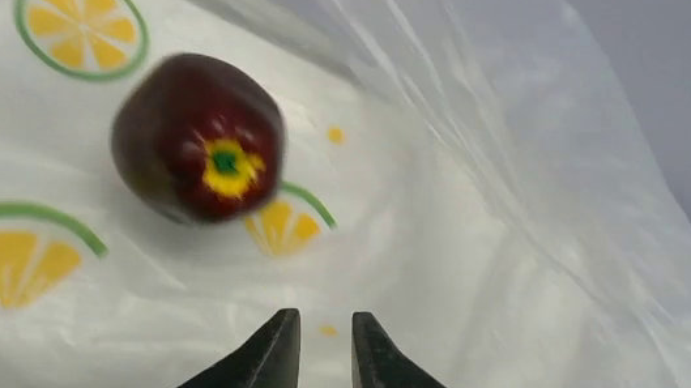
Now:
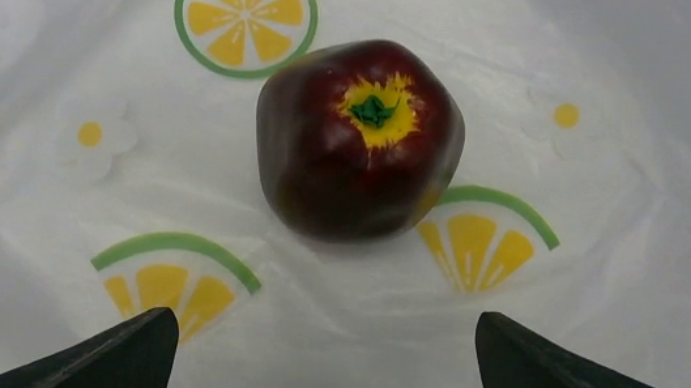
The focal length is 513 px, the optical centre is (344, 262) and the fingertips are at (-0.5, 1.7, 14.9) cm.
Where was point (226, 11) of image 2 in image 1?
[66, 21]
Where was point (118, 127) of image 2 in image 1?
out of view
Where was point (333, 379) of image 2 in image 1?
[174, 324]
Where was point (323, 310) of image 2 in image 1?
[163, 269]
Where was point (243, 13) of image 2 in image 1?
[82, 26]
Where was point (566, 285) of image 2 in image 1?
[341, 252]
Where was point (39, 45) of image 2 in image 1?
out of view
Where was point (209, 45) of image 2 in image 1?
[51, 47]
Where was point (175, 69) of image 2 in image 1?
[18, 63]
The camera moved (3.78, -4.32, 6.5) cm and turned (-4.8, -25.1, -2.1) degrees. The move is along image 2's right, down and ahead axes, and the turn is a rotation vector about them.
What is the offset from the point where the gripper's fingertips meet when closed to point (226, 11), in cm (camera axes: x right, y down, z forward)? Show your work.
In image 1: (66, 21)
Lens distortion: small
Without the rotation = (66, 21) rotated by (4.8, 25.1, 2.1) degrees = (317, -6)
Disparity in x = 317 − 226 = 91 px
Pixels from centre = 317 − 344 = -27 px
Depth = (focal length × move right − pixels from centre × move ahead) / disparity = (513 × 3.78 − (-27) × 6.5) / 91 = (1939.14 − (-175.5)) / 91 = 2114.64 / 91 = 23.2 cm
Right of the camera ≈ -5.4 cm
Down from the camera ≈ -11.6 cm
Offset = (right, down, depth) − fingertips = (-5.4, -11.6, 23.2) − (-0.5, 1.7, 14.9) = (-4.9, -13.3, 8.3) cm
Would the fingertips close on that exact spot? no
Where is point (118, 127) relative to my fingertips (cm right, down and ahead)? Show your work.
In image 1: out of view, so can't triangulate
Estimated depth ≈ 22.0 cm
Right of the camera ≈ -9.8 cm
Down from the camera ≈ -5.9 cm
Offset = (right, down, depth) − fingertips = (-9.8, -5.9, 22.0) − (-0.5, 1.7, 14.9) = (-9.3, -7.6, 7.1) cm
Would the fingertips close on that exact spot? no
